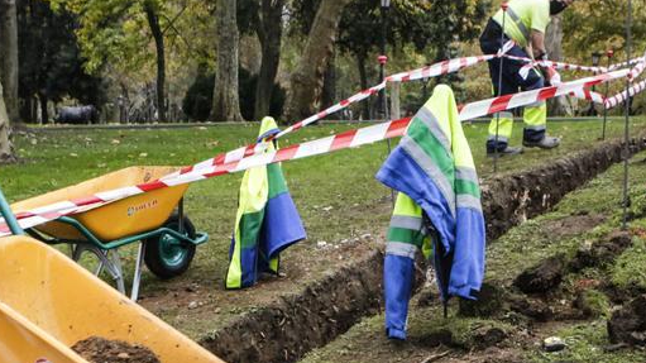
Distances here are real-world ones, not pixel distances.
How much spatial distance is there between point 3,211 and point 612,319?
3101 millimetres

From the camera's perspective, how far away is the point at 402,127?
596cm

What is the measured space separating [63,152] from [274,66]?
15.6 m

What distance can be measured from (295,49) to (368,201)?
36.3 meters

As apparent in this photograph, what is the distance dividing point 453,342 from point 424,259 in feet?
7.67

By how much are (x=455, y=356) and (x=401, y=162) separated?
1129 mm

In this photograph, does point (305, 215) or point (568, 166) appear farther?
point (568, 166)

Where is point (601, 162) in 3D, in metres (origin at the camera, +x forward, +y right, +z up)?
(11.65, 3.82, 0.27)

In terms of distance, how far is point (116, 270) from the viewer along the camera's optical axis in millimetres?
5751

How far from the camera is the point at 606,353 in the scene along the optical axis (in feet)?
14.6

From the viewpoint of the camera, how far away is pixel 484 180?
923 cm

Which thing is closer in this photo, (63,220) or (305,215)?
(63,220)

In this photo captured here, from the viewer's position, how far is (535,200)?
31.7 feet

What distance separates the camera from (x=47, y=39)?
128 ft

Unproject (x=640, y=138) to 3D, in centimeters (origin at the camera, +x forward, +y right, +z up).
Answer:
(1345, 505, 70)

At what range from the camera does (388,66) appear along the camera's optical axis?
43.5 meters

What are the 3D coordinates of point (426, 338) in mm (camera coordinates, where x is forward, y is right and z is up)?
(5048, 615, -927)

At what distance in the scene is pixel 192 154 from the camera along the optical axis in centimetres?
1348

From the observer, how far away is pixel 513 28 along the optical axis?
10510mm

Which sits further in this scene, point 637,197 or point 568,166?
point 568,166

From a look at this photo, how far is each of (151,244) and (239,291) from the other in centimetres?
90

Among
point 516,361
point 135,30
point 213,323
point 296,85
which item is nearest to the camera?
point 516,361

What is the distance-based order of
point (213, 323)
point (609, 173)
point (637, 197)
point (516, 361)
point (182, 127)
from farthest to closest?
1. point (182, 127)
2. point (609, 173)
3. point (637, 197)
4. point (213, 323)
5. point (516, 361)
